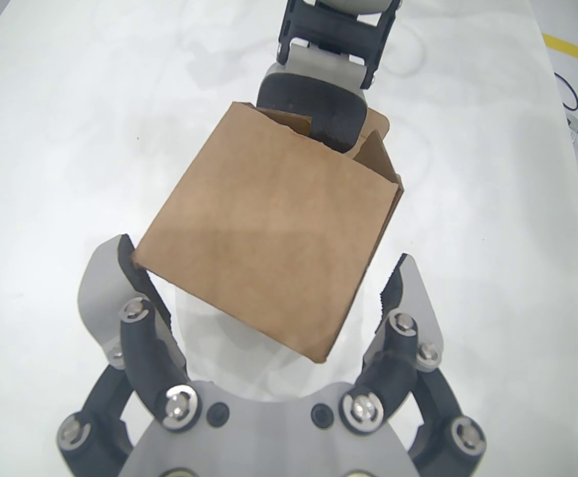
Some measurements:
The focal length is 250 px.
### Could you estimate how far the spot at x=282, y=465 is from the camera?
4.8cm

### how far is the spot at x=277, y=169 from the spot at x=372, y=204 in real life
4.3cm

### In the actual world, the spot at x=282, y=465 is how far from the spot at x=425, y=18?
37.2cm

### Estimate how far from the lens the spot at x=373, y=40 is.
11.5cm

### i need the depth for the spot at x=308, y=73
12.0cm

